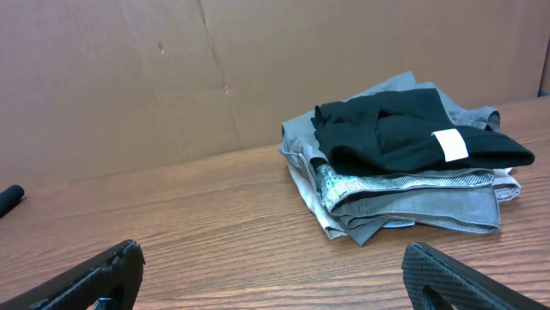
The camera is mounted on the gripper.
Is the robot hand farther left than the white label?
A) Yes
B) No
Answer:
A
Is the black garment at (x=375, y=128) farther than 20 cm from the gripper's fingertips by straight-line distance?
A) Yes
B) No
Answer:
A
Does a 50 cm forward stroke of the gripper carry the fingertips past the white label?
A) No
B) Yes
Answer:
B
